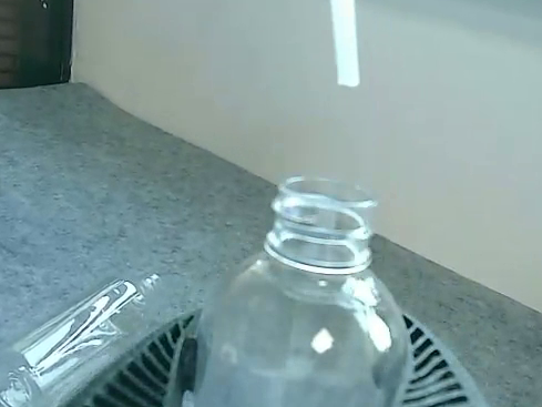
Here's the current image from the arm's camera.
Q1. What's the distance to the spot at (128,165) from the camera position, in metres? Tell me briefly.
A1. The camera sees the spot at (128,165) at a depth of 0.526 m.

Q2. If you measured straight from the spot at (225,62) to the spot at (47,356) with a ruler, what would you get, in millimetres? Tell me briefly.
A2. Straight-line distance, the spot at (225,62) to the spot at (47,356): 389 mm.

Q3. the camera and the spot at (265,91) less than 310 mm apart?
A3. no

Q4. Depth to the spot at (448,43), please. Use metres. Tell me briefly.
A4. Measured from the camera, the spot at (448,43) is 0.434 m away.

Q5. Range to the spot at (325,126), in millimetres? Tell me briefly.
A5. In camera coordinates, the spot at (325,126) has a depth of 517 mm.

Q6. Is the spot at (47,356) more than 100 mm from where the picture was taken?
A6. yes

